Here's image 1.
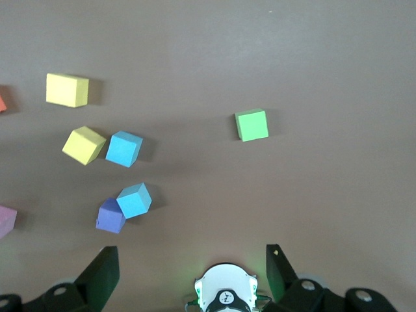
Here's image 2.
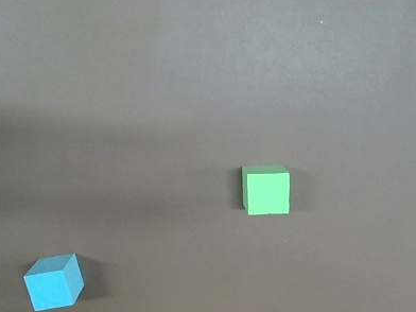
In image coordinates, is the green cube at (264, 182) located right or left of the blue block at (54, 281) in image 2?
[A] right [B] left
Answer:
A
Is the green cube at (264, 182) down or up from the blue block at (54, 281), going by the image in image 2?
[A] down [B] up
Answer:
B
